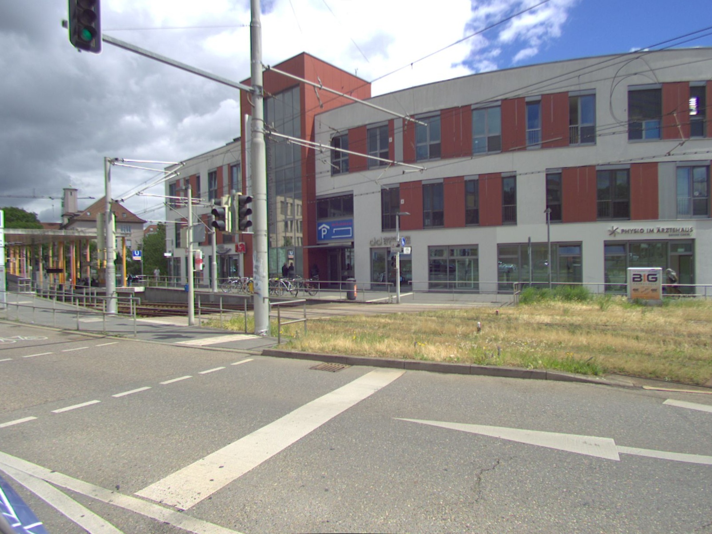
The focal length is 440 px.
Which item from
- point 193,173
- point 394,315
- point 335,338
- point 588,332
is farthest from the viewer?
point 193,173

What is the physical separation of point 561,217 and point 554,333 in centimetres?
1662

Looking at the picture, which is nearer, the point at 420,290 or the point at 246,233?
the point at 246,233

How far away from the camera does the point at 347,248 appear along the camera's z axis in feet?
97.5

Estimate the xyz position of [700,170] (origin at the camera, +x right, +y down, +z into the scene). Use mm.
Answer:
(17721, -4834, 23150)

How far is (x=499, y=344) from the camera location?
8.67 metres

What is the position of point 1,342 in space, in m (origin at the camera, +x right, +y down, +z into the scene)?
(-8.23, 1.71, 10.19)

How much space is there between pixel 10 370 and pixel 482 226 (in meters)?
22.7

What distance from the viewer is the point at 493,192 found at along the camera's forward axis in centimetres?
2520

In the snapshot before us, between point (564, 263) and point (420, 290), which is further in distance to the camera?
point (420, 290)

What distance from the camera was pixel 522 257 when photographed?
24.9 meters

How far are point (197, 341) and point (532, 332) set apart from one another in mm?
7451

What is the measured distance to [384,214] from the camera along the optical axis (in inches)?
1121

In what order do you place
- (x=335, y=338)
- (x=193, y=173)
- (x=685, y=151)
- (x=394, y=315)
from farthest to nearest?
(x=193, y=173) → (x=685, y=151) → (x=394, y=315) → (x=335, y=338)

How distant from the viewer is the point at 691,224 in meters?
23.0

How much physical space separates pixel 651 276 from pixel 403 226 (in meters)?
13.7

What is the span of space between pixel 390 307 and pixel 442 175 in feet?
35.7

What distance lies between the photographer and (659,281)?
1697 cm

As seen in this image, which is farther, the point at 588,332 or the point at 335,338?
the point at 588,332

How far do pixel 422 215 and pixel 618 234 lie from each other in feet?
34.1

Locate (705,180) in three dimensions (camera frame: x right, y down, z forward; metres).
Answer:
(17.83, -4.28, 22.97)

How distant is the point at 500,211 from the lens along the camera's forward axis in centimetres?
2509

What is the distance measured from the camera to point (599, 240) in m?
23.6
